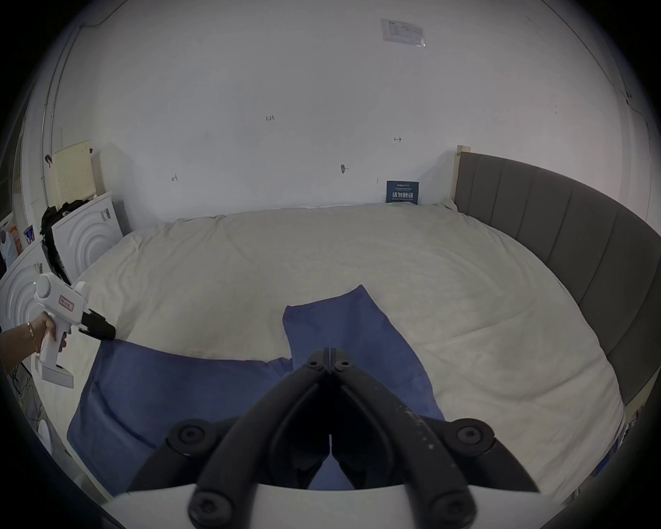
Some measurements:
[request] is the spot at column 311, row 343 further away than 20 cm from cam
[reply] Yes.
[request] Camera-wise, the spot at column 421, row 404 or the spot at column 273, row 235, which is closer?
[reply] The spot at column 421, row 404.
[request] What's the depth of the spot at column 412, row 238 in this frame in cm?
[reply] Approx. 58.2 cm.
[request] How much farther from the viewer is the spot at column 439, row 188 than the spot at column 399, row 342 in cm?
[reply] Approx. 65.6 cm.
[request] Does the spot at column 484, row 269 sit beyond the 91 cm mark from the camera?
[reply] No.
